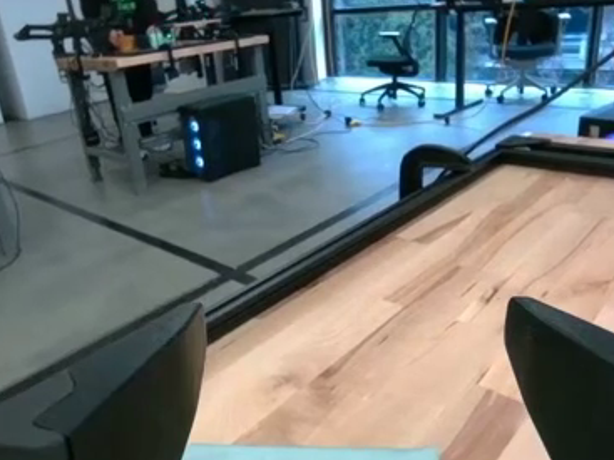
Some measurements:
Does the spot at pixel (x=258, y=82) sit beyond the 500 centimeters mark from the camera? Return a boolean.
false
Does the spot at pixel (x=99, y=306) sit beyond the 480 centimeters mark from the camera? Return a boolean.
false
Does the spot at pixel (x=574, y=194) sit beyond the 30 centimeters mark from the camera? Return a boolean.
true
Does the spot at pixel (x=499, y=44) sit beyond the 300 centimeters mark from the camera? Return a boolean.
true
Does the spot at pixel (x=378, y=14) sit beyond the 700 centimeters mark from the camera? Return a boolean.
false
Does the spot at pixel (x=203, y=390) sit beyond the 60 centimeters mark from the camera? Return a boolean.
false
